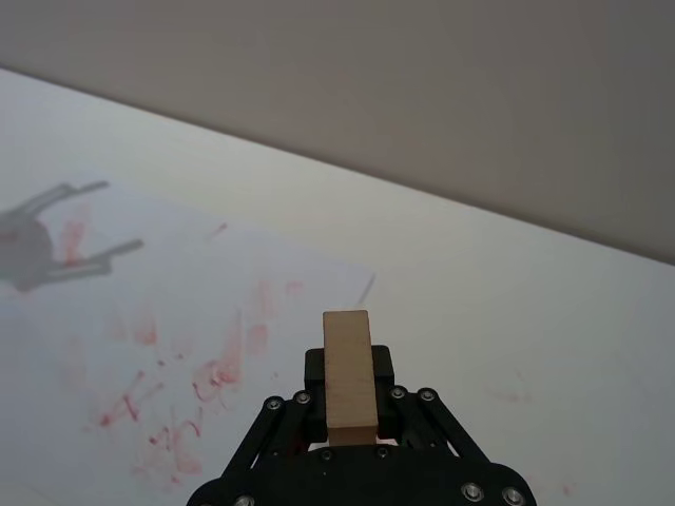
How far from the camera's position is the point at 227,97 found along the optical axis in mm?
423

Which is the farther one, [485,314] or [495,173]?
[495,173]

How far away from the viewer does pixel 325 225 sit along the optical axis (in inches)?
13.67

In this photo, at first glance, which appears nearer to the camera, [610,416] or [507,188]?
[610,416]

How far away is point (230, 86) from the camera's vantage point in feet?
1.353

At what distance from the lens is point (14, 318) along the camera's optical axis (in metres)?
0.264

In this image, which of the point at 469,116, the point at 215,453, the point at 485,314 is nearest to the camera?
the point at 215,453

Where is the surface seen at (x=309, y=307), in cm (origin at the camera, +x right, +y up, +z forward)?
(-2.1, -3.7, 28.6)

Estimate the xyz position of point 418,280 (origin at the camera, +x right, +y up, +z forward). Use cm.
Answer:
(5.9, -2.1, 31.2)

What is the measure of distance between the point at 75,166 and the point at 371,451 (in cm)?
39.3

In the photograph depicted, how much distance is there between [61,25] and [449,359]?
1.708 feet

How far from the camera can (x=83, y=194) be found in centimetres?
35.3

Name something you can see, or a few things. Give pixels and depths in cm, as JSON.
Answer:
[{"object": "small light-brown wooden stamp", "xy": [346, 354], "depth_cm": 14.8}]

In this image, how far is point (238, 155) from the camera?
0.414 metres

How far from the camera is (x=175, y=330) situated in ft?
0.870

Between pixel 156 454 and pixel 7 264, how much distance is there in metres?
0.192

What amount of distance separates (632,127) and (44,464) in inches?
16.78

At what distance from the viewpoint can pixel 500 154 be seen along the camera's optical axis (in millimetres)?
355
